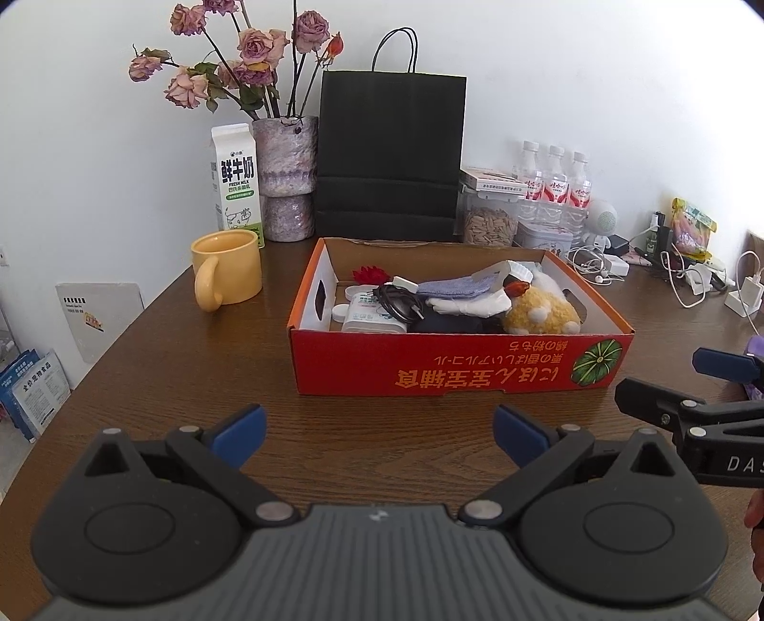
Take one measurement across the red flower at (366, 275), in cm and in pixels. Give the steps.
Real size ≈ 4.8 cm
Opposite edges: (352, 275), (389, 275)
Apparent size = 389 - 352 = 37 px
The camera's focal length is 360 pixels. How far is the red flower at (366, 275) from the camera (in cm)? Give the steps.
Depth = focal length · real size / apparent size = 360 · 4.8 / 37 = 46.7 cm
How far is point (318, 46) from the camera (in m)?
0.438
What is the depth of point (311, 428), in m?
0.282
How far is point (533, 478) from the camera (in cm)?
6.8
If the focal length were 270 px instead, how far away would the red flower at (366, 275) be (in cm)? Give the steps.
Depth = focal length · real size / apparent size = 270 · 4.8 / 37 = 35.0 cm
